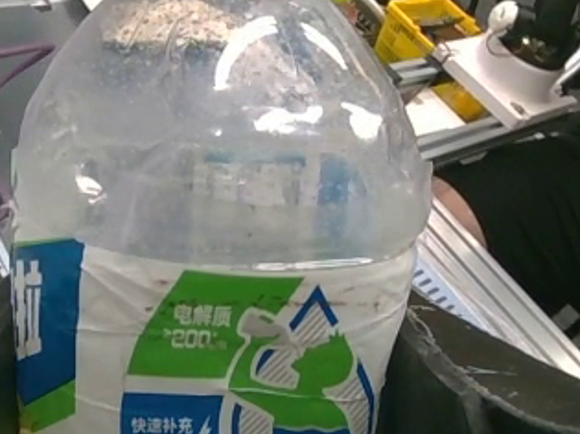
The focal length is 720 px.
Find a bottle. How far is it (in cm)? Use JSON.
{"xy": [218, 285], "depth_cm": 9.2}
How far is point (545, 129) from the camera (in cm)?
96.3
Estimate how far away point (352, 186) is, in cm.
9.6
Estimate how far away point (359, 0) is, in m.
2.585
